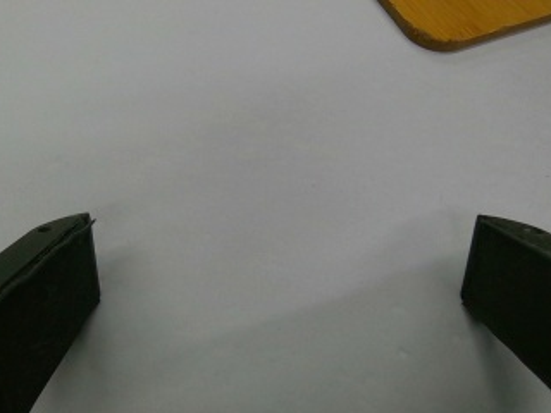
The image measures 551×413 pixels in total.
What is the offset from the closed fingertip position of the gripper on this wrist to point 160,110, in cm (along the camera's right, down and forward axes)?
(-3.8, -3.9, 0.5)

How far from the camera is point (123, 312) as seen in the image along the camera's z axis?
0.091 m

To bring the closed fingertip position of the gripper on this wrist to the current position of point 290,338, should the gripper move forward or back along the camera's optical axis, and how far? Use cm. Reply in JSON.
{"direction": "back", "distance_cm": 2.2}

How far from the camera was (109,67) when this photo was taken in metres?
0.126

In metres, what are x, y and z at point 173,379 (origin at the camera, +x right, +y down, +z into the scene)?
(-0.024, 0.041, 0.086)

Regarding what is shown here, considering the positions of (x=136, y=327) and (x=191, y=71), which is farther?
(x=191, y=71)

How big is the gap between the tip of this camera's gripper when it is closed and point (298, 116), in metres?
0.038

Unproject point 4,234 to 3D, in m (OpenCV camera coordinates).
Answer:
(-0.075, 0.008, 0.098)

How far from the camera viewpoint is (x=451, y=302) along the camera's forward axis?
0.099m

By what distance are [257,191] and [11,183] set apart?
0.073 m

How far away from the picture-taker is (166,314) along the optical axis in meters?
0.092

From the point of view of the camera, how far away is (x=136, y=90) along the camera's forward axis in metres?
0.122

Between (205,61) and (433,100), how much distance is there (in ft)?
0.256

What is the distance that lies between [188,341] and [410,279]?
0.194 feet

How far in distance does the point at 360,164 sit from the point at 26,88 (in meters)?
0.113

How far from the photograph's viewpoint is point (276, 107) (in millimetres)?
122

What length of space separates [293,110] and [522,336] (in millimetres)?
84

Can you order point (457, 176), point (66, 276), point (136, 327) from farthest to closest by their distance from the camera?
point (457, 176) > point (136, 327) > point (66, 276)

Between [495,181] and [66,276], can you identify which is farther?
[495,181]

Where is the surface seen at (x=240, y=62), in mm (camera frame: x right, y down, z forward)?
(-13, -50, 130)

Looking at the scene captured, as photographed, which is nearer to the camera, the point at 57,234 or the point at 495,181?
the point at 57,234

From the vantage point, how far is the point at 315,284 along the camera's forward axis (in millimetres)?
98

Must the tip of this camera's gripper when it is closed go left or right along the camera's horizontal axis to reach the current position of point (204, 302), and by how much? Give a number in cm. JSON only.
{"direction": "left", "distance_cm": 1.9}

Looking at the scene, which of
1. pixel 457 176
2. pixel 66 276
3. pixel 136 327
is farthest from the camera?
pixel 457 176

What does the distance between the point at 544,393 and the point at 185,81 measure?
131 millimetres

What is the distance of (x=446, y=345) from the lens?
0.309ft

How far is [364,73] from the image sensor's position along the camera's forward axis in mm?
131
